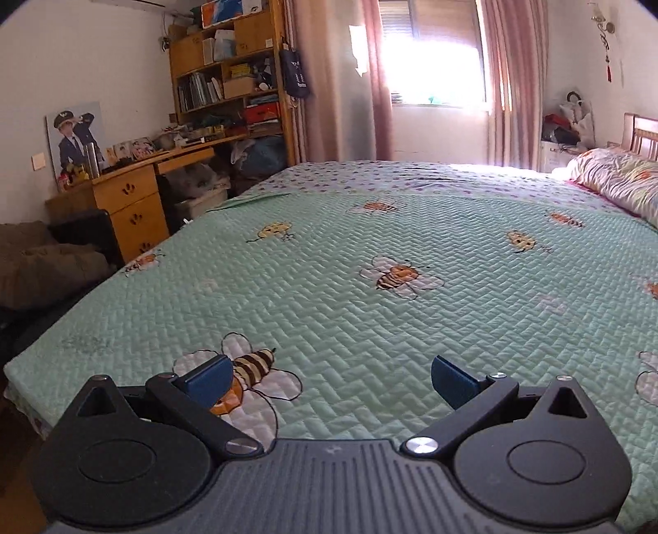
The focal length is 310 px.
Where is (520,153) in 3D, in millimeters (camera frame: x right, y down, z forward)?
(1550, -1089, 2038)

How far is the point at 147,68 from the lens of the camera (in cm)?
157.5

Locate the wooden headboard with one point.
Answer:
(641, 131)

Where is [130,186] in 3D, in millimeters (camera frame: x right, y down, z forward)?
(-966, -471, 1192)

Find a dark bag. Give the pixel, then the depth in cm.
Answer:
(294, 74), 191.7 cm

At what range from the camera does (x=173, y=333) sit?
409mm

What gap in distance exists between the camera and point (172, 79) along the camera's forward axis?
6.182 ft

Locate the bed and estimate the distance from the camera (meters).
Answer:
[370, 255], 0.588 meters

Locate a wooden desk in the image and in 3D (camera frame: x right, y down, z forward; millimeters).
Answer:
(136, 201), at (-957, -406, 1246)

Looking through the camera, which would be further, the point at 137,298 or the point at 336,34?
the point at 336,34

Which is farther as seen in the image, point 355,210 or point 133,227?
point 133,227

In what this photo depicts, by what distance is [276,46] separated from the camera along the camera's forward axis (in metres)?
1.729

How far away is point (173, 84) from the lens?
1905 mm

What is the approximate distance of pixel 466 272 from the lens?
50.6 centimetres

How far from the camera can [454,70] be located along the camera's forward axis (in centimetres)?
233.2

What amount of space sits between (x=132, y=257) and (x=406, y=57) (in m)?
2.942

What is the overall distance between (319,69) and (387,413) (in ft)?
8.252

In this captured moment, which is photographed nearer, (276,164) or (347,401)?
(347,401)

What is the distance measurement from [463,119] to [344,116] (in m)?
1.002

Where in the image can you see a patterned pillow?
(617, 180)

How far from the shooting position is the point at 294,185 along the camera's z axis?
121.9 centimetres

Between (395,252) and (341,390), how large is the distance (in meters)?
0.353
